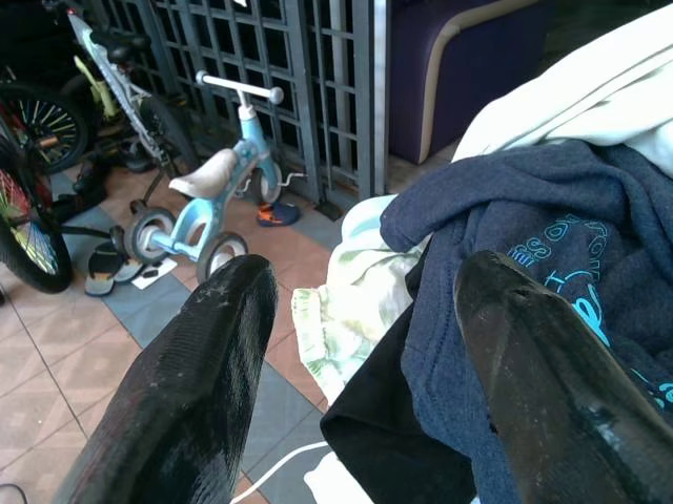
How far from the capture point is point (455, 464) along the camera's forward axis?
0.613ft

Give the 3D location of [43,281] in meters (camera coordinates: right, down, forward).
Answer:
(-0.749, 0.078, 1.073)

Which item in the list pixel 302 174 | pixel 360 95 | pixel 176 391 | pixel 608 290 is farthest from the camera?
pixel 302 174

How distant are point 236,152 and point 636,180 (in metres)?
1.139

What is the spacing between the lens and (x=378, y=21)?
3.583 ft

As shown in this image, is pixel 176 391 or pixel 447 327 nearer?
pixel 176 391

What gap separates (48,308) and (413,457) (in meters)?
1.283

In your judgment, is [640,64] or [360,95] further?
[360,95]

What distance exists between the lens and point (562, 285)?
16.1 centimetres

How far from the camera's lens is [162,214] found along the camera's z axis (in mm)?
1213

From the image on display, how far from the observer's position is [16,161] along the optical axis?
1.182m

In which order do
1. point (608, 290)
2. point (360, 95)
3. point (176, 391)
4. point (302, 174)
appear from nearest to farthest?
point (176, 391)
point (608, 290)
point (360, 95)
point (302, 174)

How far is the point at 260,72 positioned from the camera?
4.266 ft

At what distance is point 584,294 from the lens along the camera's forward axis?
0.154 m

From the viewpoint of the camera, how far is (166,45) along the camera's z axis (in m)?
1.560

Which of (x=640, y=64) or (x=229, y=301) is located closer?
(x=229, y=301)

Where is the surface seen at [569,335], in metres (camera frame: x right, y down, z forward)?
(0.035, 0.013, 0.066)

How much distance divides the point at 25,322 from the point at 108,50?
80.5 cm

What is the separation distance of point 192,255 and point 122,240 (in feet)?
0.835

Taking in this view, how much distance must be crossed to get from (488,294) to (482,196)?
0.128m

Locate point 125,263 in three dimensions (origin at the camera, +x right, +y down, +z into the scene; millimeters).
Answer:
(-622, 34, 1236)

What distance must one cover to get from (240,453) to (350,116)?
1188 mm

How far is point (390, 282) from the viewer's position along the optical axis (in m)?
0.270
